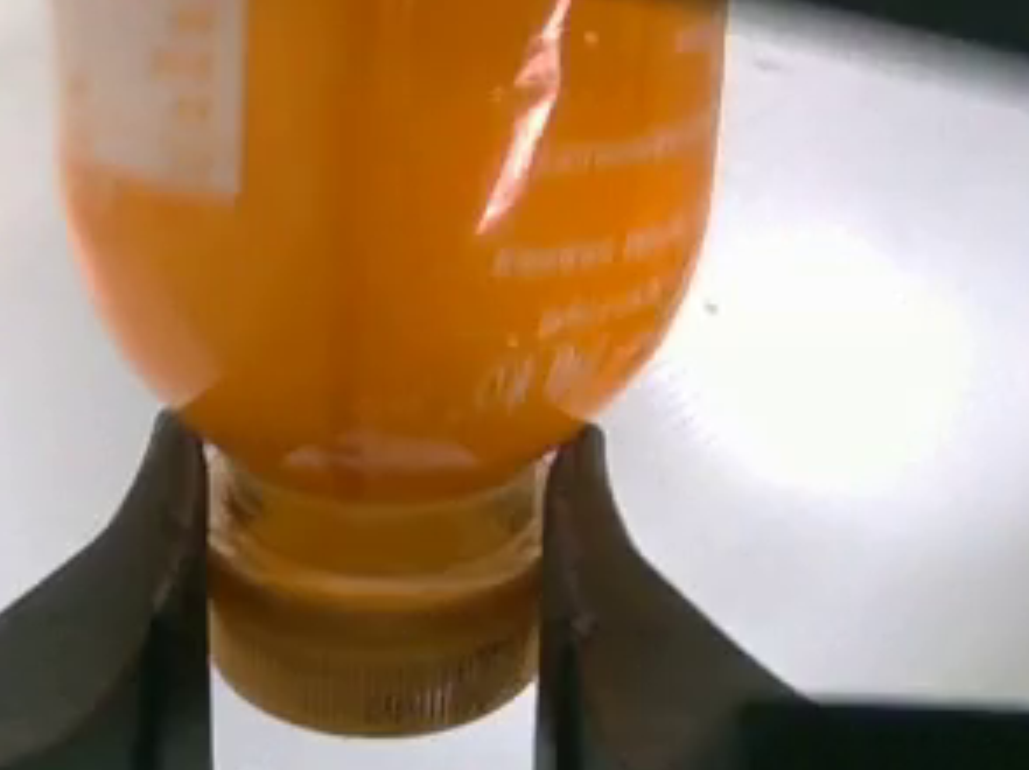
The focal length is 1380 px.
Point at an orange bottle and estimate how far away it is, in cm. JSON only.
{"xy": [386, 190], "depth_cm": 10.4}
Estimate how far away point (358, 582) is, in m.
0.123
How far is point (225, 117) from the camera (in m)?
0.105
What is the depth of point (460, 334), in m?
0.109
